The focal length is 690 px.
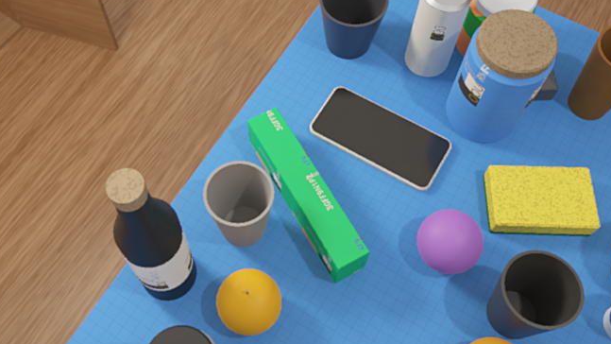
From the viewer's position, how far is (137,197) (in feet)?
1.711

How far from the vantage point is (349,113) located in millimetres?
815

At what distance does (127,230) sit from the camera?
571mm

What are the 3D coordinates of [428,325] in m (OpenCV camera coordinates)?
(0.125, 0.157, 0.720)

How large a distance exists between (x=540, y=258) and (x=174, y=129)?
1203 mm

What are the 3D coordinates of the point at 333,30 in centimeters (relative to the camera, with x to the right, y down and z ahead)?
(3.3, -16.5, 80.2)

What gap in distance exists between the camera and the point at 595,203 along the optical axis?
754mm

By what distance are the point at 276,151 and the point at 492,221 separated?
0.244 m

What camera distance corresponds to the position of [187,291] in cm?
72.3

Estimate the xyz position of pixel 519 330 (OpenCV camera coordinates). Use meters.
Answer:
(0.200, 0.148, 0.663)

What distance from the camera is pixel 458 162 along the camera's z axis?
31.55 inches

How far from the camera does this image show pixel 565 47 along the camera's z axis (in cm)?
87.4

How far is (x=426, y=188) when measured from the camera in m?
0.778

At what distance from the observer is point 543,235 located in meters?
0.766
